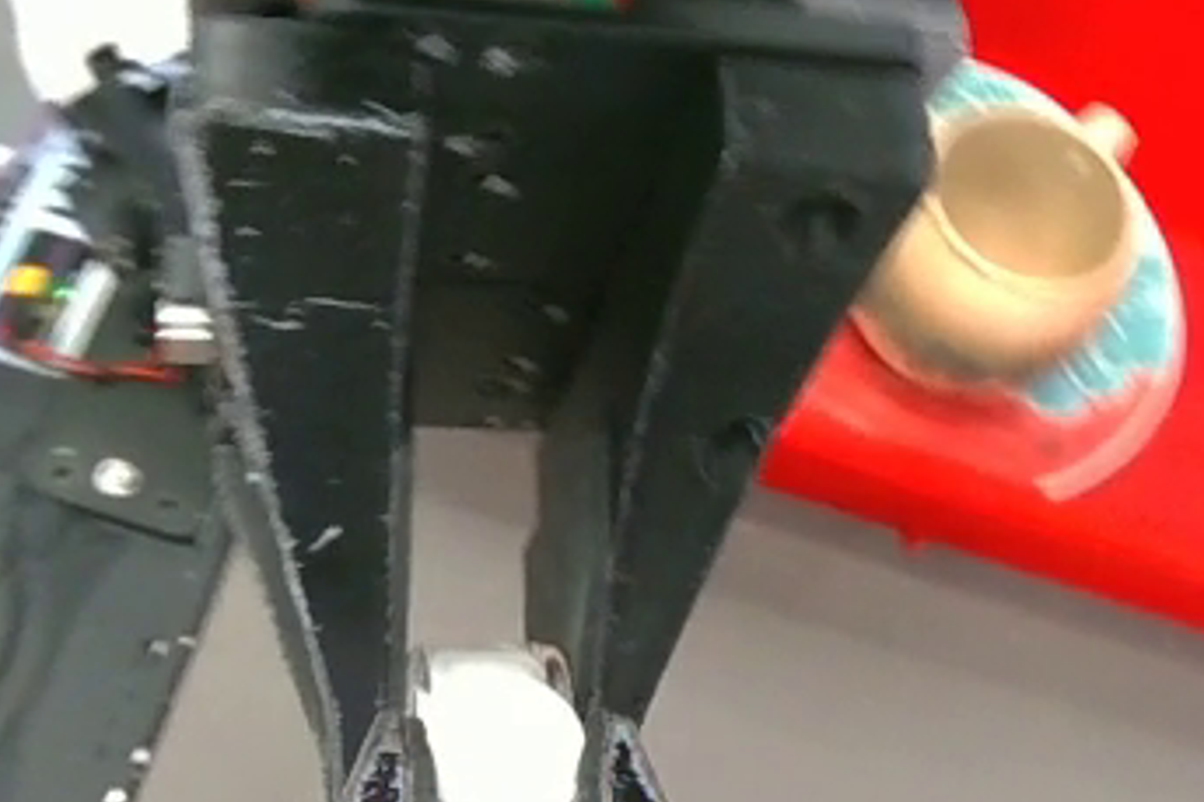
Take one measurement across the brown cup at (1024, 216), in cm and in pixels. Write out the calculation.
Physical size: about 11.0 cm
Edge pixels: (951, 384), (1068, 118)
Size in the image = sqrt((1068 - 951)^2 + (384 - 118)^2) = 291 px
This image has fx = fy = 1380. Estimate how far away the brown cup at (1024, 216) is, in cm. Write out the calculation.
Distance from the camera = focal length * physical size / size in the image = 1380 * 11.0 / 291 = 52.2 cm
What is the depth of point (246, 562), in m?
0.51
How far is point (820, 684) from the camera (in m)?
0.53
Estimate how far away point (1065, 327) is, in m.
0.50
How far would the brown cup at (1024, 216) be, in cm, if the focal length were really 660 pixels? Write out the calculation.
Distance from the camera = focal length * physical size / size in the image = 660 * 11.0 / 291 = 24.9 cm
